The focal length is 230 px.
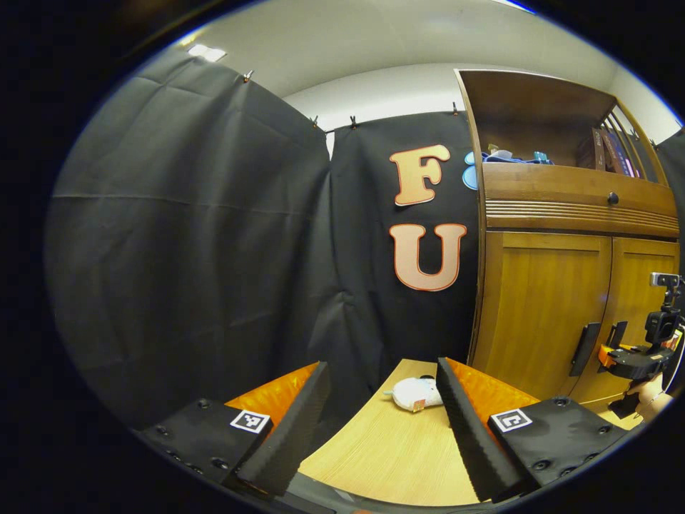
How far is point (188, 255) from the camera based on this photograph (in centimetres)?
53.1

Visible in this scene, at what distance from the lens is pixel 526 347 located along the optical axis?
1.024ft

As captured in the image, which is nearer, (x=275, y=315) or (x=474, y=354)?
(x=474, y=354)

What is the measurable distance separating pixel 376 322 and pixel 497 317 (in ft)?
2.50

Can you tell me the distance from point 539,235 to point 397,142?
945mm

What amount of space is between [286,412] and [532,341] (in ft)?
1.54

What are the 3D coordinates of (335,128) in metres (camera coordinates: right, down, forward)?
(-0.084, -0.906, 1.220)

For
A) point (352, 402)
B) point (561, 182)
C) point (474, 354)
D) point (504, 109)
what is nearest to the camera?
point (561, 182)

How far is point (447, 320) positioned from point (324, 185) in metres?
0.94

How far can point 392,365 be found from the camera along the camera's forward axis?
1.02 m

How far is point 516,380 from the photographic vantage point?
0.32m

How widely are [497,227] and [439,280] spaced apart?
1.870 feet

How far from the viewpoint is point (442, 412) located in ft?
1.60

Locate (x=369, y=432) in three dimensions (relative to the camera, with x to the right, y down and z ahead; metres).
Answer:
(0.042, 0.536, 0.442)

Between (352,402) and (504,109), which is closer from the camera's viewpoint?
(504,109)

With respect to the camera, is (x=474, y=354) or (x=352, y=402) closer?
(x=474, y=354)

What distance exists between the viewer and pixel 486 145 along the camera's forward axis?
0.64m

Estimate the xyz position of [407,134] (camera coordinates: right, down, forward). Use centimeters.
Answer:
(30.0, -71.6, 98.0)

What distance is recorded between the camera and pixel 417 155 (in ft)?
3.08

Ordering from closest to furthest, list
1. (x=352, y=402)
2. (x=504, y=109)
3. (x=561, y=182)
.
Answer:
(x=561, y=182), (x=504, y=109), (x=352, y=402)

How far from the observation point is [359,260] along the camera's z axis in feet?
3.58

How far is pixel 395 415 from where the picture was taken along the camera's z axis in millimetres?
510

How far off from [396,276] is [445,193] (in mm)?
472
